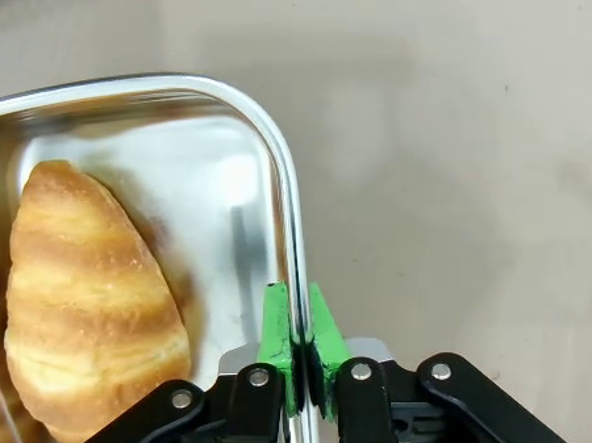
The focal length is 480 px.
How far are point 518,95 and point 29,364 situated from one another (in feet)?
0.681

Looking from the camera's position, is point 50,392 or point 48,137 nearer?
point 50,392

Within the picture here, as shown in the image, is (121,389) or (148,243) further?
(148,243)

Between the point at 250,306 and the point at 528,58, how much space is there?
0.149 m

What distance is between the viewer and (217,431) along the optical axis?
0.095 meters

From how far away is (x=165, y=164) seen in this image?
0.172 m

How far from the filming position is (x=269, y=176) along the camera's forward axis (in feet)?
0.564

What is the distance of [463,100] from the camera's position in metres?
0.171

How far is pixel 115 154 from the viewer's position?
0.562 feet

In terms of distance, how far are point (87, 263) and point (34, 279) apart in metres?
0.020

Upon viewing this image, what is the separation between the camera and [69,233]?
0.146 metres

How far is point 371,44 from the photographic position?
0.168 meters

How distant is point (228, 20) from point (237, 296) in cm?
10.5

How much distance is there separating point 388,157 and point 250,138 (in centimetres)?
5.2

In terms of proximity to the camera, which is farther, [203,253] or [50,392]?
[203,253]

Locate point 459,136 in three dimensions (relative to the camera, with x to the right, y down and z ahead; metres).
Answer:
(0.062, -0.033, 0.174)

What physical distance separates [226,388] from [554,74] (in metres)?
0.169

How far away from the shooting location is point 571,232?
0.592ft

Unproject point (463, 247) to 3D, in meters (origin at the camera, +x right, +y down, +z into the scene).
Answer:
(0.066, 0.011, 0.181)

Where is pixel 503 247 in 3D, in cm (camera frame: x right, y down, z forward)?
(8.4, 1.1, 18.1)

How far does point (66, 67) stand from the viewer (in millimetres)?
169
